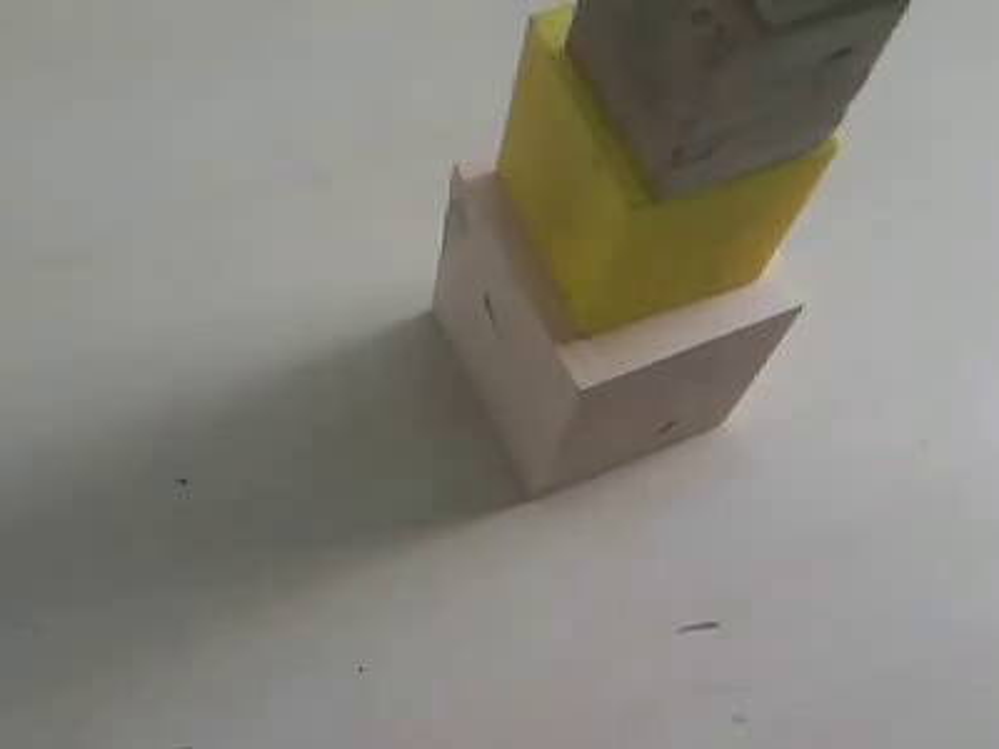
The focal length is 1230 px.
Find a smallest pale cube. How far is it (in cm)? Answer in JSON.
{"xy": [578, 405], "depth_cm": 35.0}
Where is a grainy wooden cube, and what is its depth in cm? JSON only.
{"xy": [720, 88], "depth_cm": 25.9}
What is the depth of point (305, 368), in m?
0.416
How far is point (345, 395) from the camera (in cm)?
41.4
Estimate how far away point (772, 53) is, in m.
0.256
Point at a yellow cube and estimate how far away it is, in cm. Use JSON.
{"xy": [628, 255], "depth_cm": 31.1}
